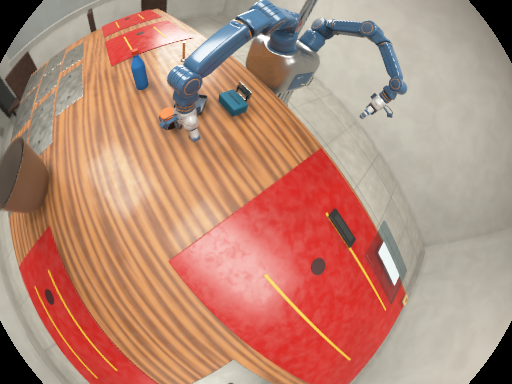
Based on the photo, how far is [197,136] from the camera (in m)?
0.505

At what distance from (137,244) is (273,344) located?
1.967ft

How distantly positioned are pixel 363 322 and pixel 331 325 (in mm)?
241

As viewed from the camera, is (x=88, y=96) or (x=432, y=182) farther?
(x=432, y=182)

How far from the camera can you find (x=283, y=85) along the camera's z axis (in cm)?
81.7

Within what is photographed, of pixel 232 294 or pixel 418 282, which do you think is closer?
pixel 232 294

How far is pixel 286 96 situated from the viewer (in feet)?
3.423

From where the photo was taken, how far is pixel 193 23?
81.76 inches

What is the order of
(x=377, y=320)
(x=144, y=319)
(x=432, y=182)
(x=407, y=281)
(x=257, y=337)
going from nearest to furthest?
(x=144, y=319)
(x=257, y=337)
(x=377, y=320)
(x=432, y=182)
(x=407, y=281)

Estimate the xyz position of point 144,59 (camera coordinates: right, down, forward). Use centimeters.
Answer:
(-67.2, -79.9, 66.5)

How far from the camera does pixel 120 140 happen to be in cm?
52.2

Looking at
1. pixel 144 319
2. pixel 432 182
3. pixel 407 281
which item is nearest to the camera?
pixel 144 319

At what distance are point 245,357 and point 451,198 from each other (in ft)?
10.270

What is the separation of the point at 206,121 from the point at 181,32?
99.0 cm

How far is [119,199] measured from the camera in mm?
471

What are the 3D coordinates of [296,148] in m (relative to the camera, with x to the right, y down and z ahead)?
(0.180, -0.194, 0.738)

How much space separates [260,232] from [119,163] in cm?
58.8

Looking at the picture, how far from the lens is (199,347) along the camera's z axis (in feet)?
1.314

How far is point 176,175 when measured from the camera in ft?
1.829

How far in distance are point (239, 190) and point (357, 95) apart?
2486mm

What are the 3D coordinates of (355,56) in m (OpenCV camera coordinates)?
(1.365, -1.859, 1.567)

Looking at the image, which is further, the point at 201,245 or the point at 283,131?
the point at 283,131

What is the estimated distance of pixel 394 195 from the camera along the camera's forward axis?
6.753 ft
